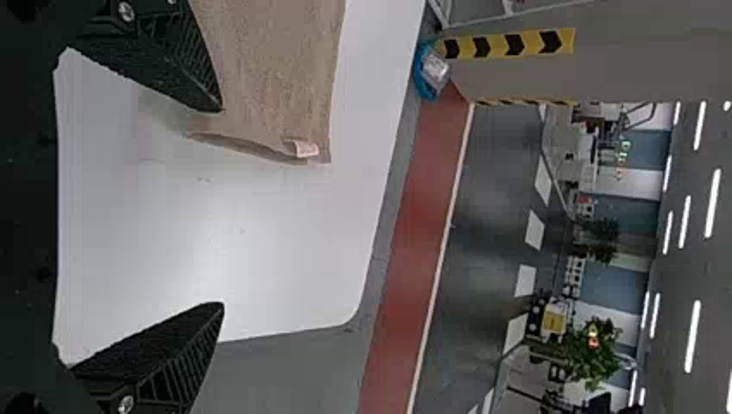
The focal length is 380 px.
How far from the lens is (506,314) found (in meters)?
5.82

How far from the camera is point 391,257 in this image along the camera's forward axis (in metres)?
2.30

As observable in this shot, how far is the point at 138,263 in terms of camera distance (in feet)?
0.85

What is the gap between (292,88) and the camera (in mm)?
353

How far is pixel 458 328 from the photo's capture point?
3756mm

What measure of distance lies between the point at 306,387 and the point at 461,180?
6.843ft

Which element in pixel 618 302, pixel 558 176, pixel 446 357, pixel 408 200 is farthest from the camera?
pixel 618 302

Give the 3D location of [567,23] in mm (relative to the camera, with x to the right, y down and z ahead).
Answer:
(1026, -958, 1952)

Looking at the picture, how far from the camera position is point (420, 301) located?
109.98 inches

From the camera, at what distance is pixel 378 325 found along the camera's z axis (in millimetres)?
2291

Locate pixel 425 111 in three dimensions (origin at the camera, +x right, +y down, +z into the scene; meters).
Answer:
(0.346, -0.606, 2.410)

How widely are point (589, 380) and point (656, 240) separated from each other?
6798 millimetres

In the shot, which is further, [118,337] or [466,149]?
[466,149]

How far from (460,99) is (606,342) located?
8172mm

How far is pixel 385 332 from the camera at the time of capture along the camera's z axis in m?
2.38

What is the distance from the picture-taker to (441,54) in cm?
235.3

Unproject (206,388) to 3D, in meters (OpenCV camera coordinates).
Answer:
(-0.571, 0.635, 1.285)

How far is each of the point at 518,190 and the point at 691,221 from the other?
5.49 meters

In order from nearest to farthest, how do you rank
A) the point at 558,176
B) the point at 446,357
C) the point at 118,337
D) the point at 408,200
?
the point at 118,337 < the point at 408,200 < the point at 446,357 < the point at 558,176

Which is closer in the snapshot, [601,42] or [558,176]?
[601,42]

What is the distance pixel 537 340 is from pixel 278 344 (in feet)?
24.85

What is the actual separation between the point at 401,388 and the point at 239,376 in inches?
66.05

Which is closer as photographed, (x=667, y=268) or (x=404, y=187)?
(x=404, y=187)
